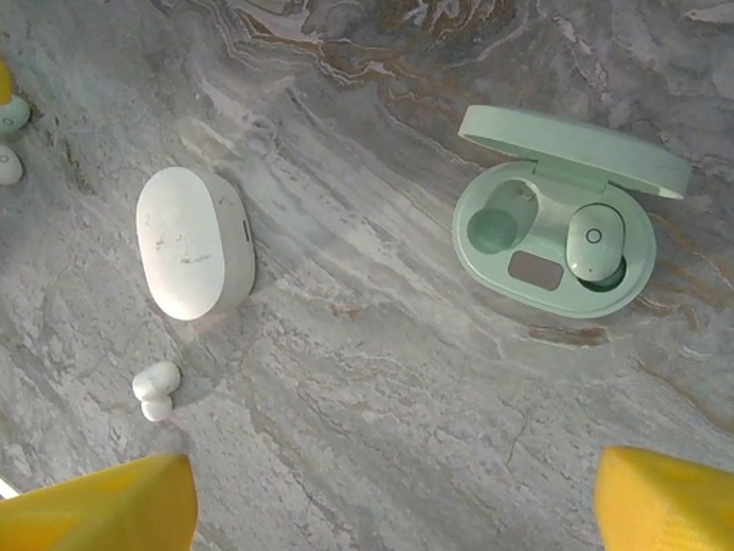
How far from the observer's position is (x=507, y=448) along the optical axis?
0.621 ft

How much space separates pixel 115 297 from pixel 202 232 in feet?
0.276

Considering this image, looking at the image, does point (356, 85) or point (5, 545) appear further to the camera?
point (356, 85)

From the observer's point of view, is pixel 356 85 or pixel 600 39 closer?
pixel 600 39

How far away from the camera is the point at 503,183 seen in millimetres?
168

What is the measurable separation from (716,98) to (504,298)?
87 millimetres

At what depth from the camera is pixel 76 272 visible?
277 mm

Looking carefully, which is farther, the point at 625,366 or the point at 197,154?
the point at 197,154

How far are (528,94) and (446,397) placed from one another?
0.107 meters

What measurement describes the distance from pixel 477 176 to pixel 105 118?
0.592ft

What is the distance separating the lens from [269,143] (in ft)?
0.740

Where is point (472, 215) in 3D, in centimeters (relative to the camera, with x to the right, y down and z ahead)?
(3.3, -1.9, 17.3)

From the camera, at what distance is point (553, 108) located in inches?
7.00

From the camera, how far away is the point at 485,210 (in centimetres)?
17.1

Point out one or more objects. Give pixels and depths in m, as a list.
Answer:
- green case (553,228): 0.163 m
- shut white case (193,243): 0.210 m

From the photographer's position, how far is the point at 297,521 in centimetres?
22.8

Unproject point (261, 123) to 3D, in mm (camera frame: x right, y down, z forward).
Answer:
(-42, -61, 227)

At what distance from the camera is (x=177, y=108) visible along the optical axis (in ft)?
0.805
